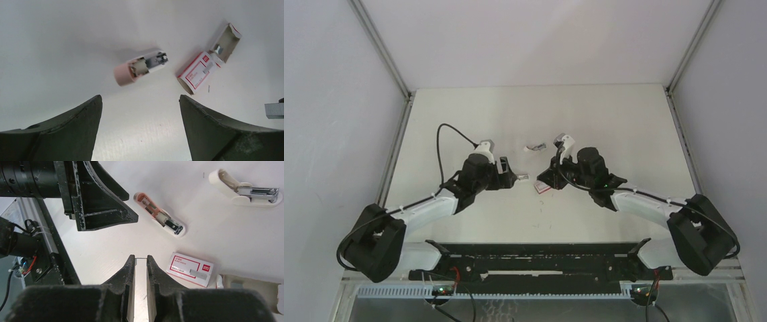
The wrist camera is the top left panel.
<question>How far is the staple strip at (275,111) from me, looking through this camera? [inches] A rough figure will do. Number only.</question>
<answer>5</answer>
<question>How far off is the staple strip at (275,111) from the surface at (53,57)? [inches] A rough figure will do. Number only.</question>
<answer>9</answer>
<question>Depth reading at the surface at (53,57)? [inches] A rough figure will do. Number only.</question>
<answer>7</answer>
<question>The surface at (68,90): more than 16 in from the lens or not? Yes or no?</question>
<answer>no</answer>
<question>camera to the surface at (66,77) distance pls
[inches] A rough figure will do. Number only.</question>
<answer>7</answer>
<question>I'd like the distance from the camera to the surface at (173,134). [inches] A rough figure will do. Number only.</question>
<answer>9</answer>
<question>Looking at this photo, what's the depth of the surface at (2,70)? [inches] A rough figure will do. Number only.</question>
<answer>6</answer>
